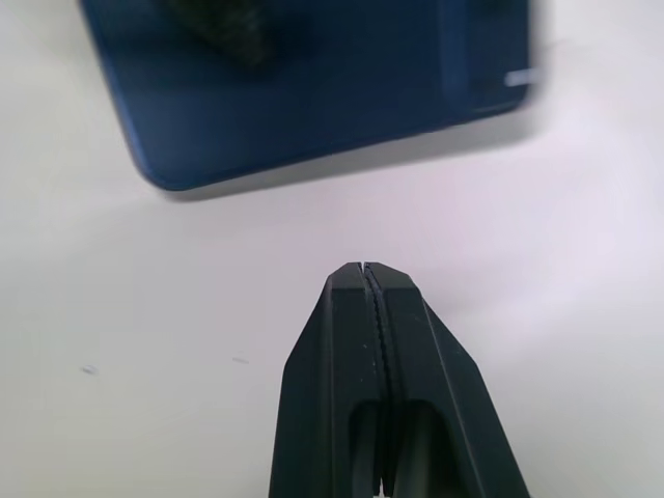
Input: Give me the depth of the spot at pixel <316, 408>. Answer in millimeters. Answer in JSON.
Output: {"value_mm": 58}
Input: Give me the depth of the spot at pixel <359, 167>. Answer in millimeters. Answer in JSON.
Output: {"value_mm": 156}
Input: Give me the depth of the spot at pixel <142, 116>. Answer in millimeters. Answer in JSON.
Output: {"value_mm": 140}
